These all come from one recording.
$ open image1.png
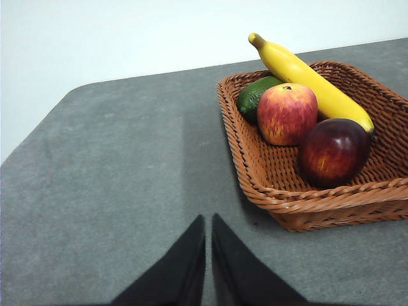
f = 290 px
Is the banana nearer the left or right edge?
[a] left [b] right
b
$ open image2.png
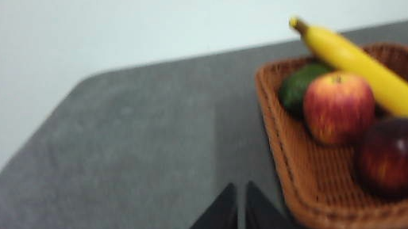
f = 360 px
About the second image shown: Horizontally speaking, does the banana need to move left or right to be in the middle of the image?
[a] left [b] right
a
